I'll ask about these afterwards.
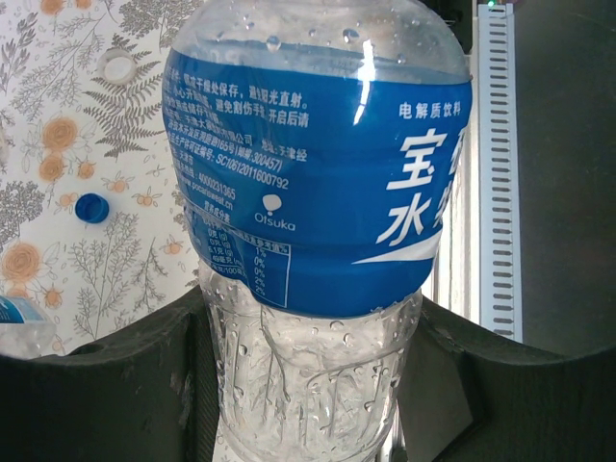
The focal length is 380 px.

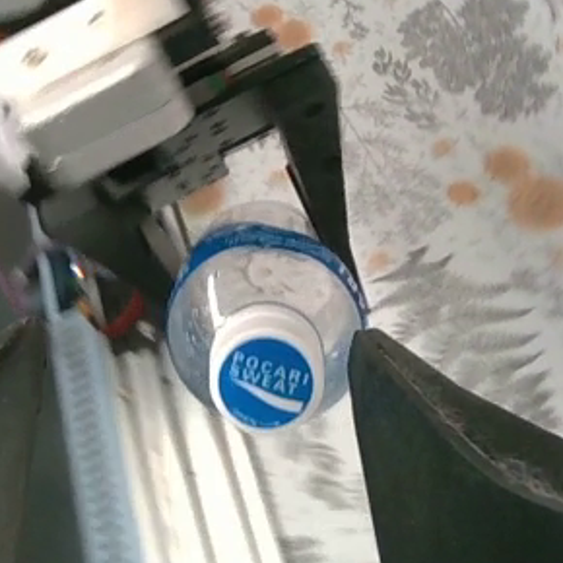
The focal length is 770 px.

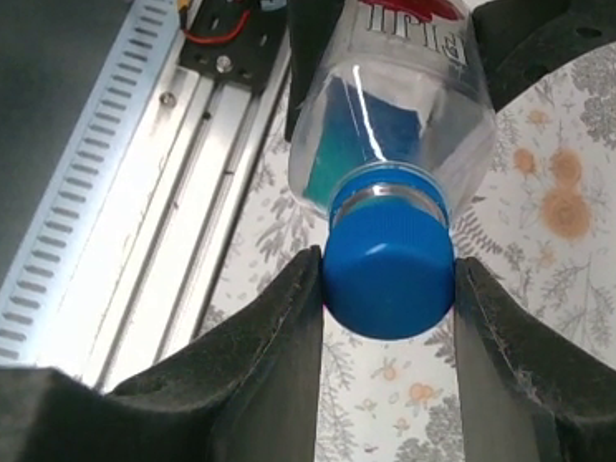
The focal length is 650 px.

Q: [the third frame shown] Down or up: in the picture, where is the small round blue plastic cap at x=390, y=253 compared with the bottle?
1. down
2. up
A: 1
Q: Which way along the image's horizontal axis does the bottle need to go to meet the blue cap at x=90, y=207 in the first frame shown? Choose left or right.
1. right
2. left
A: 2
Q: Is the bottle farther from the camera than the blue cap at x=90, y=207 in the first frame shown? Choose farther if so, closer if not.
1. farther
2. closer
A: 2
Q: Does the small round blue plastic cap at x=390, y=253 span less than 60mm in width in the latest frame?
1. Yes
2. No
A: 1
